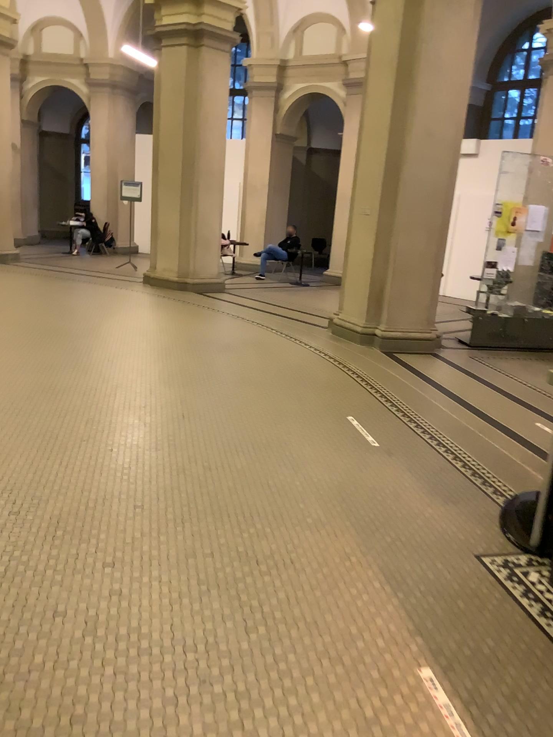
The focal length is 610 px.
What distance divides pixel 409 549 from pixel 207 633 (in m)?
1.12

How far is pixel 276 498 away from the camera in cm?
335

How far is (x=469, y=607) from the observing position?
255cm

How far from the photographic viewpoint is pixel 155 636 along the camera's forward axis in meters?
2.22

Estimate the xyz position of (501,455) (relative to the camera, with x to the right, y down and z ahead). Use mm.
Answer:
(1568, 656, 4262)

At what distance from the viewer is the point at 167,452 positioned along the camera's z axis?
381cm

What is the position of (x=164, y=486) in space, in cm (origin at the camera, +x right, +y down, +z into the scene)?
(-61, 69, 336)

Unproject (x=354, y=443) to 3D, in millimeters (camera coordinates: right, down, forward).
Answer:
(544, 572, 4230)

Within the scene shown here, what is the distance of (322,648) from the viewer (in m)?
2.24

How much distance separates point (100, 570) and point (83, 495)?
686 millimetres

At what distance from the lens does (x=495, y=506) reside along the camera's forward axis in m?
3.53

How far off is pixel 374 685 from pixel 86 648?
100 cm

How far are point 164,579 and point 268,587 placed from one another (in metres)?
0.43

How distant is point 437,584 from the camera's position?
2.69 meters

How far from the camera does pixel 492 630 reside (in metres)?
2.42

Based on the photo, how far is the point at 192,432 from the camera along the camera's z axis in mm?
4176

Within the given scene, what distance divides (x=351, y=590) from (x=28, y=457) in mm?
2055
